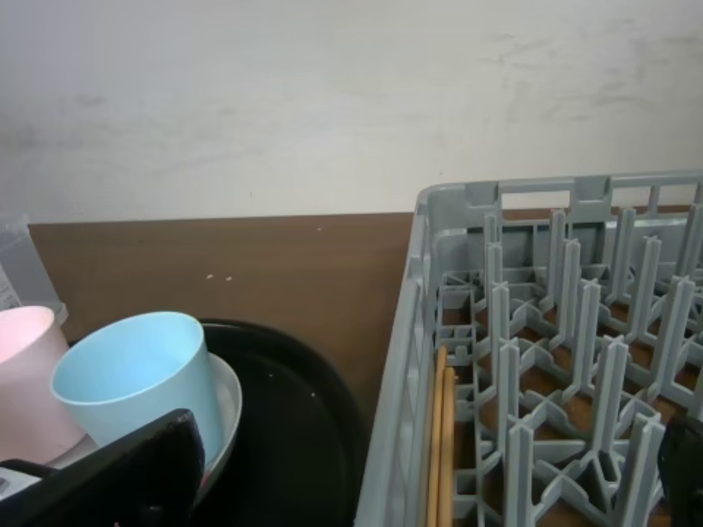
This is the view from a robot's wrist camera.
> Viewing this image upside down (turned, not mirrored), which side of the pink cup at pixel (19, 422) is the blue cup at pixel (132, 375) on, right or left?
left
> If the image is cropped to the columns between its left edge and the pink cup at pixel (19, 422)'s center, is the blue cup at pixel (132, 375)'s center inside the crop?
no
